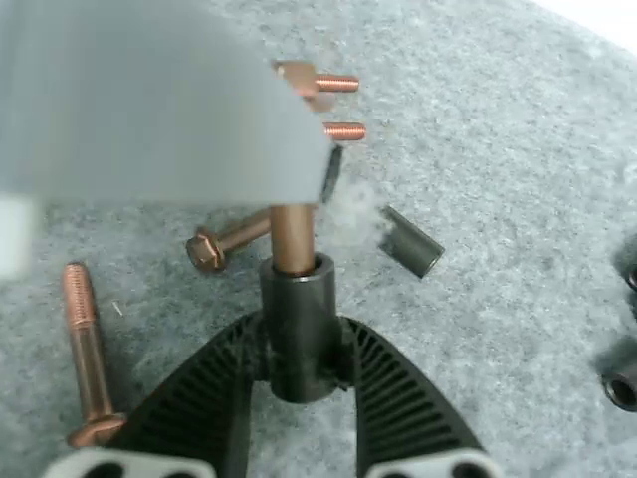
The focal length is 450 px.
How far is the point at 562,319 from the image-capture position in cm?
21.2

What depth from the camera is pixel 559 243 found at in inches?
9.36

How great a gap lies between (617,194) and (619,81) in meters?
0.124

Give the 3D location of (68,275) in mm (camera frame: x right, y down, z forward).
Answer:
(-100, 14, 172)

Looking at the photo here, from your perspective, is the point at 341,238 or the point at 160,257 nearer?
the point at 160,257

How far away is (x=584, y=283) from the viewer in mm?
226

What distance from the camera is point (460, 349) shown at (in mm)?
192

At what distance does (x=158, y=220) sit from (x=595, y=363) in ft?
0.674

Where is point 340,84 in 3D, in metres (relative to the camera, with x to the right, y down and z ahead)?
(0.006, -0.091, 0.263)

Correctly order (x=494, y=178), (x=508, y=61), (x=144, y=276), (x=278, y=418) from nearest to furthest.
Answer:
(x=278, y=418) < (x=144, y=276) < (x=494, y=178) < (x=508, y=61)

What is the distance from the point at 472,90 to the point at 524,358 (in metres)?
0.180

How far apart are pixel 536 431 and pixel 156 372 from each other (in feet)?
0.489

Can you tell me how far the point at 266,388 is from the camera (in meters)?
0.169

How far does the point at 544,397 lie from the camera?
0.616 ft

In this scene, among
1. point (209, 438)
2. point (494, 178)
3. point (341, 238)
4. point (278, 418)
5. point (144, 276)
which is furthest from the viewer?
point (494, 178)

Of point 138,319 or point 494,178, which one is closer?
point 138,319

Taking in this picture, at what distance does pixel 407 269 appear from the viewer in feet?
0.686

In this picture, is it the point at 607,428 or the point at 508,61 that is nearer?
the point at 607,428

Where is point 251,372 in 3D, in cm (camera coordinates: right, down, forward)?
(-1.9, 3.2, 10.6)

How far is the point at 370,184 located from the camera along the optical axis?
23.4cm

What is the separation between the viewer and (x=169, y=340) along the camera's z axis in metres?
0.172

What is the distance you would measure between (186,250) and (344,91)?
139 millimetres

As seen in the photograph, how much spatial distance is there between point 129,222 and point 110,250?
0.015 meters
